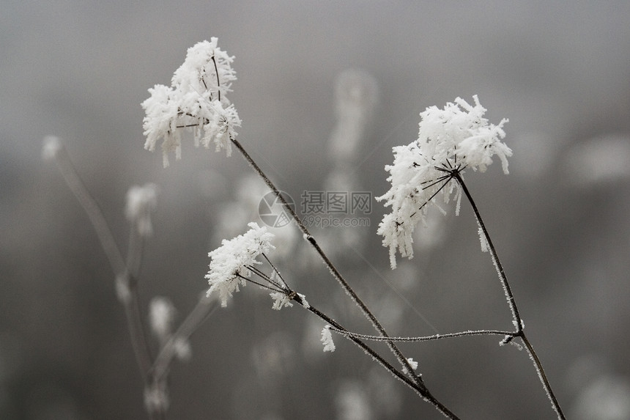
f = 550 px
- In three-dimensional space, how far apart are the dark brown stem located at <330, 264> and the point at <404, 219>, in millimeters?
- 27 millimetres
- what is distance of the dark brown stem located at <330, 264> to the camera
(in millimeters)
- 169 millimetres
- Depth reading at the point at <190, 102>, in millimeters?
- 168 millimetres
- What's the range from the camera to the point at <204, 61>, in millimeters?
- 177 millimetres
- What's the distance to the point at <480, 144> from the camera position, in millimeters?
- 156 millimetres
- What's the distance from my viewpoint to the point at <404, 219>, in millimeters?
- 163 millimetres
